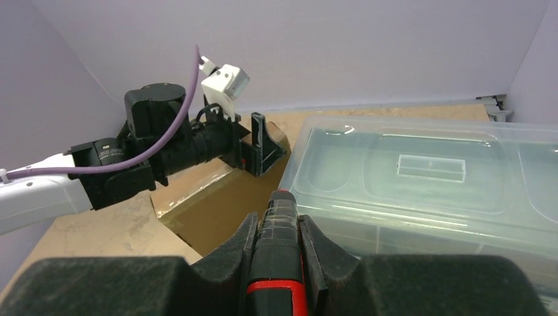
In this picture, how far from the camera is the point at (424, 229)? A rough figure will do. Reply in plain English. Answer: The scene depth at the point at (424, 229) is 13 in.
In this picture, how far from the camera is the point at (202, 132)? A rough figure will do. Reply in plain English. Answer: The scene depth at the point at (202, 132) is 16 in.
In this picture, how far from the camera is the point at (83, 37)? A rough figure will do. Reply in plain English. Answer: The scene depth at the point at (83, 37) is 32 in.
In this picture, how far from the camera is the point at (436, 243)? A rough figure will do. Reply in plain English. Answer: The scene depth at the point at (436, 243) is 13 in.
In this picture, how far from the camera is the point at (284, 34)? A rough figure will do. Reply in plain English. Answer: The scene depth at the point at (284, 34) is 28 in.
